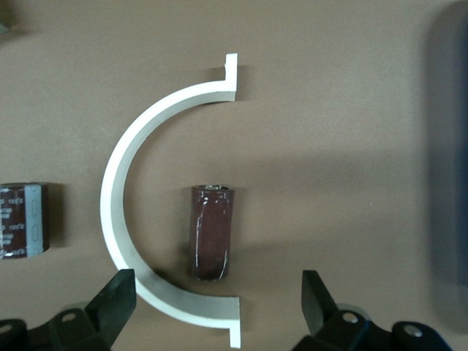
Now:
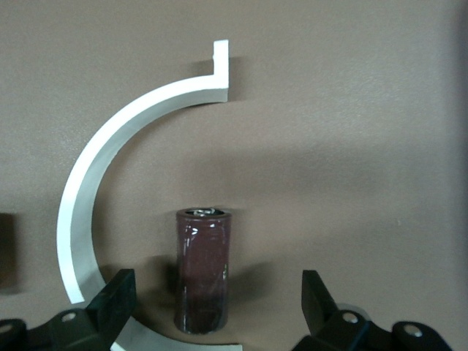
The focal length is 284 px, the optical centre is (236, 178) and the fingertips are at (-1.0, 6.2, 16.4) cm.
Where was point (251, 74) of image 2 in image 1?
[255, 79]
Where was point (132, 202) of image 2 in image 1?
[156, 178]
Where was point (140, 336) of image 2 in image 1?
[158, 283]
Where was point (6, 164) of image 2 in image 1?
[59, 144]
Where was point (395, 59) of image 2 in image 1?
[373, 71]
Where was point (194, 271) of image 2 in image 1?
[204, 231]
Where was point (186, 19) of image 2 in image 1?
[205, 33]
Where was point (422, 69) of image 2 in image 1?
[394, 79]
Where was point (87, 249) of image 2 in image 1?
[119, 214]
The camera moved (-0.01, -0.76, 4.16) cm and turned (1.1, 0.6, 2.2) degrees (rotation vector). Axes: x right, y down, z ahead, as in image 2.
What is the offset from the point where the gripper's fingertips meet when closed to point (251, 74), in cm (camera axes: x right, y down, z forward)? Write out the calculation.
Same point in image 1: (255, 79)
Lens distortion: small
With the camera's turn undone = (255, 79) rotated by (-1.1, -0.6, -2.2) degrees = (248, 85)
Parallax in y = 85 - 74 = 11 px
Pixels from centre = 85 - 178 = -93 px
Depth = (focal length * move down - pixels from centre * move ahead) / parallax = (284 * (-0.76) - (-93) * 4.16) / 11 = (-215.84 - (-386.88)) / 11 = 171.04 / 11 = 15.5 cm
Right of the camera = (x - centre x) * depth / focal length = (251 - 236) * 15.5 / 284 = 0.8 cm
Down from the camera = (y - centre y) * depth / focal length = (74 - 178) * 15.5 / 284 = -5.7 cm
Offset = (right, down, depth) - fingertips = (0.8, -5.7, 15.5) - (-1.0, 6.2, 16.4) = (1.8, -11.9, -0.9) cm
Between the fingers? no
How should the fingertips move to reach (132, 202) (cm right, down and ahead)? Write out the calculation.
Same point in image 1: (156, 178)
Lens distortion: small
With the camera's turn undone = (156, 178) rotated by (-1.1, -0.6, -2.2) degrees = (153, 187)
Parallax in x = 153 - 132 = 21 px
Pixels from centre = 153 - 236 = -83 px
Depth = (focal length * move right - pixels from centre * move ahead) / parallax = (284 * (-0.01) - (-83) * 4.16) / 21 = (-2.84 - (-345.28)) / 21 = 342.44 / 21 = 16.3 cm
Right of the camera = (x - centre x) * depth / focal length = (132 - 236) * 16.3 / 284 = -6.0 cm
Down from the camera = (y - centre y) * depth / focal length = (202 - 178) * 16.3 / 284 = 1.4 cm
Offset = (right, down, depth) - fingertips = (-6.0, 1.4, 16.3) - (-1.0, 6.2, 16.4) = (-5.0, -4.8, -0.1) cm
Between the fingers? no
